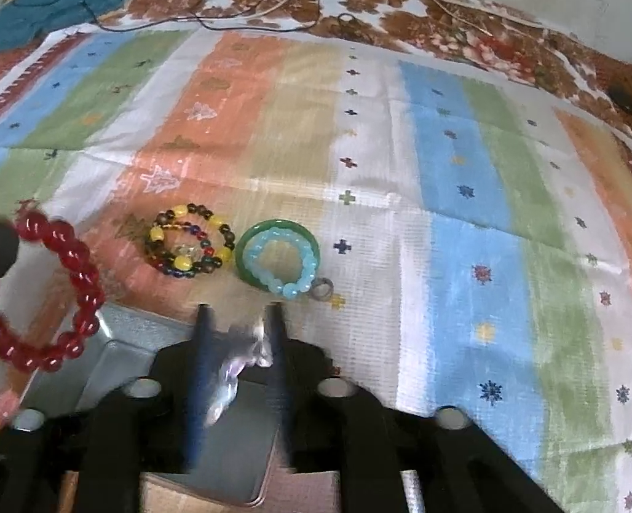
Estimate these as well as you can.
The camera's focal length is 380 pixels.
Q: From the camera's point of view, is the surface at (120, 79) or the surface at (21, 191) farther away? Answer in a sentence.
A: As for the surface at (21, 191) and the surface at (120, 79), the farther away is the surface at (120, 79).
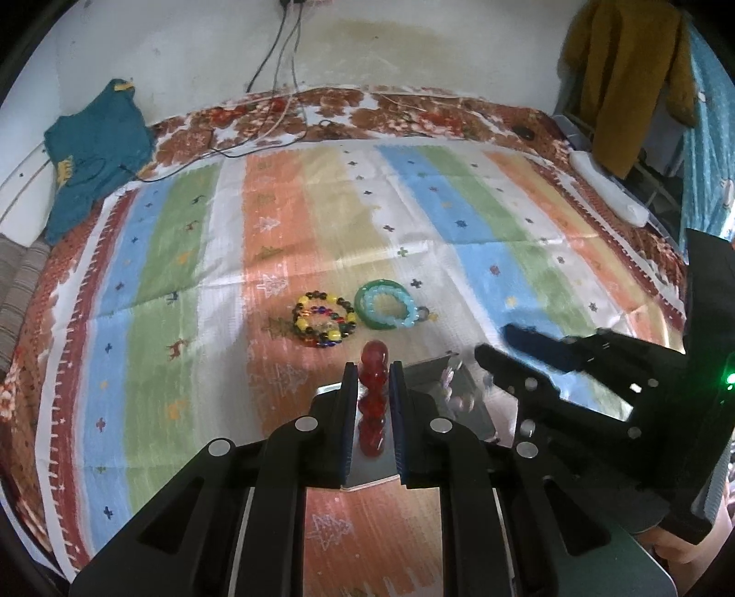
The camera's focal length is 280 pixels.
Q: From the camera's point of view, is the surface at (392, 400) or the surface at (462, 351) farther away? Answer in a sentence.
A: As for the surface at (462, 351) and the surface at (392, 400), the farther away is the surface at (462, 351).
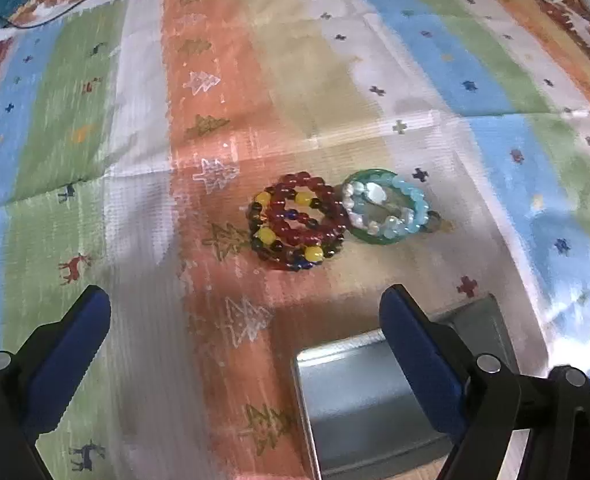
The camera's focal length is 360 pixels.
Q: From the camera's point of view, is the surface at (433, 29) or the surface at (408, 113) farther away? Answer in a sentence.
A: As for the surface at (408, 113) and the surface at (433, 29), the farther away is the surface at (433, 29).
